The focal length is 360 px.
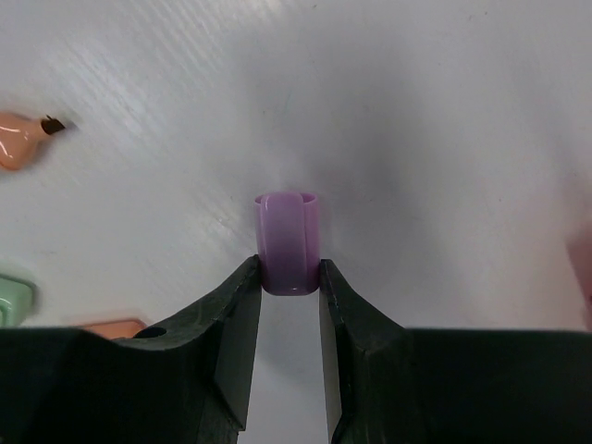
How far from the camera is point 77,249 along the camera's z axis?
163 millimetres

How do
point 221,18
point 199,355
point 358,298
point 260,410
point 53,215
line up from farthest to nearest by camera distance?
point 260,410
point 53,215
point 221,18
point 358,298
point 199,355

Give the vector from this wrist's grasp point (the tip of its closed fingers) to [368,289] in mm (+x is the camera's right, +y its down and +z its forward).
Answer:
(38, 16, 30)

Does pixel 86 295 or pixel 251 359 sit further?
pixel 86 295

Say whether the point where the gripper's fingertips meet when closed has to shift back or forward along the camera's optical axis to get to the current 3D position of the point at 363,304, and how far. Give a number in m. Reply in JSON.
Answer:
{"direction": "back", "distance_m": 0.055}

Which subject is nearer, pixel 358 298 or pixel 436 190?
pixel 358 298

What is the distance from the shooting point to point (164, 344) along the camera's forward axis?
61 mm

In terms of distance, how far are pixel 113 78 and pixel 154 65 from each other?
0.017 meters

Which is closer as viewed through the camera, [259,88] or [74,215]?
[259,88]

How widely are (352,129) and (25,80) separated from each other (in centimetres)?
12.2

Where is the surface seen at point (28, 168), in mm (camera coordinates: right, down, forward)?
(-112, -21, 146)

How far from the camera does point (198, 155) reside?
0.478ft

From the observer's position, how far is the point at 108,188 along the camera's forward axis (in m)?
0.151

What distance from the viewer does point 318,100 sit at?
0.451 feet

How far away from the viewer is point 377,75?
13.4 centimetres

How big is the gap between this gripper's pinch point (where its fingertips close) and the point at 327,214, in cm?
2.9

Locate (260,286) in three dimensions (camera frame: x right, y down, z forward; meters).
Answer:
(-0.017, 0.026, 0.141)

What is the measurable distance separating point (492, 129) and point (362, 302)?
0.098 m

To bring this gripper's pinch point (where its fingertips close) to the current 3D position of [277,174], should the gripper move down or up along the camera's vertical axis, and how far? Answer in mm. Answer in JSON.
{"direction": "up", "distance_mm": 38}

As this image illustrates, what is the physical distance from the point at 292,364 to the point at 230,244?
3.25 inches

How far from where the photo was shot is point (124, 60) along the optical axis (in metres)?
0.129

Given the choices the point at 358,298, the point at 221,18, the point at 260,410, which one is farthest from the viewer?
the point at 260,410

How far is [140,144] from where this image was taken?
143 mm

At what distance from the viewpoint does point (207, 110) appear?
138mm

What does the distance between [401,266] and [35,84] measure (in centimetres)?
16.7

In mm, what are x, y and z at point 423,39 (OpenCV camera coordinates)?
(43, -65, 129)
